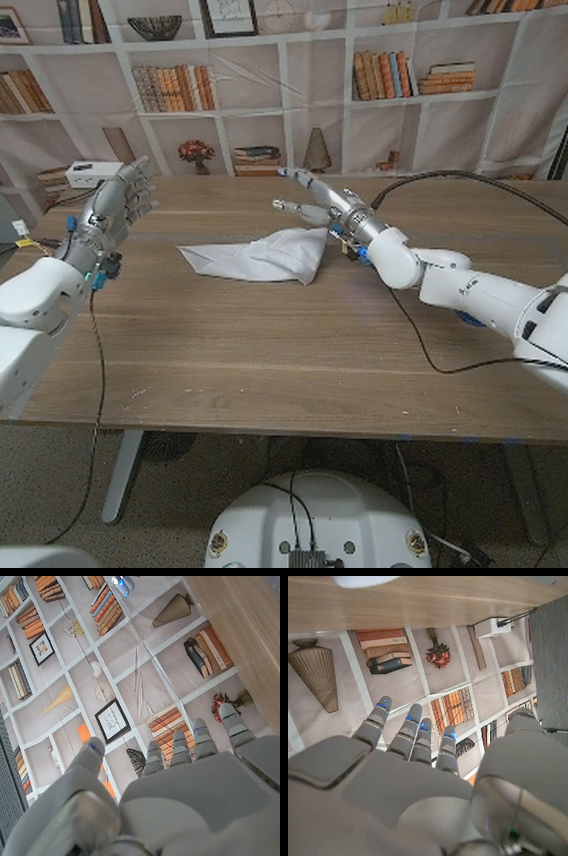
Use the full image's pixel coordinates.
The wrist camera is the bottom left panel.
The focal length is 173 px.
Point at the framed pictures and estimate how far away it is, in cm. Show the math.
Position in the image: (113, 721)
Edge pixels: (104, 707), (119, 736)
Span in the image = √((119 − 104)² + (736 − 707)²) = 33 px
True span ≈ 10.4 cm
Depth = focal length × true span / span in the image = 173 × 10.4 / 33 = 54.5 cm
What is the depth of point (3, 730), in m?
1.430
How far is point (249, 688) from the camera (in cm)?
46.8
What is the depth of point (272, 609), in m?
0.272
